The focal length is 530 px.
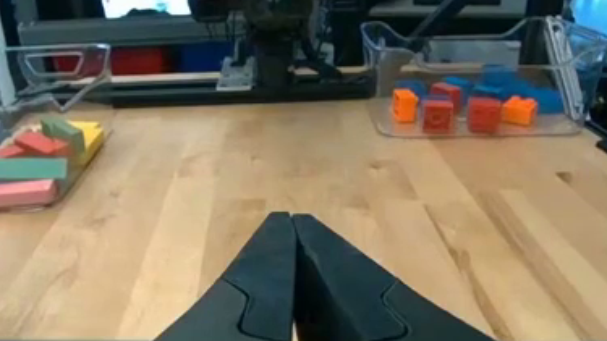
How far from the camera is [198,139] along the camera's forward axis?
62.3cm

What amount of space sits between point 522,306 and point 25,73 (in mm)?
642

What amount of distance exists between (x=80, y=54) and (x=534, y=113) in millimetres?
561

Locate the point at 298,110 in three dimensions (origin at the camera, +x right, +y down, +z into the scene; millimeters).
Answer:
(-8, -80, 706)

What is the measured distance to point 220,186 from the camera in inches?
20.24

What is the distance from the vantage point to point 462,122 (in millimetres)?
620

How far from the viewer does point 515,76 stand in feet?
2.045

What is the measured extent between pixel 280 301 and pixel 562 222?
44.0 centimetres

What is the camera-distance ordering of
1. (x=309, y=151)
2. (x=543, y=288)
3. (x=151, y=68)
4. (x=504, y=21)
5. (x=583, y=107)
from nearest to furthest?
(x=543, y=288) < (x=309, y=151) < (x=583, y=107) < (x=504, y=21) < (x=151, y=68)

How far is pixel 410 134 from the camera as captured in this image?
2.037 feet

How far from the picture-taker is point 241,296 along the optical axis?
70mm

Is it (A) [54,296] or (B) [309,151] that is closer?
(A) [54,296]

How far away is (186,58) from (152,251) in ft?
7.538

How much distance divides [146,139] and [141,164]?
71mm

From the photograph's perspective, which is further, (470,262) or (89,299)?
(470,262)

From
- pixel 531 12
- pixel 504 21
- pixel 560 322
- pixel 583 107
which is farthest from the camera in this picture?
pixel 504 21

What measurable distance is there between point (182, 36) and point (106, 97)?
6.487ft

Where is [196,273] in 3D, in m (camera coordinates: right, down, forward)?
(-0.081, 0.078, 0.390)

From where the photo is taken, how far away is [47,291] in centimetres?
36.8

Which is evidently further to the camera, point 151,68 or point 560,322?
point 151,68

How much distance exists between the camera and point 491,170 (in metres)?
0.542

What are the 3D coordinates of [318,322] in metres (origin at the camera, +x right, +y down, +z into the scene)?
(0.002, 0.024, 0.084)

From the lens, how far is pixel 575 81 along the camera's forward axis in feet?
2.116
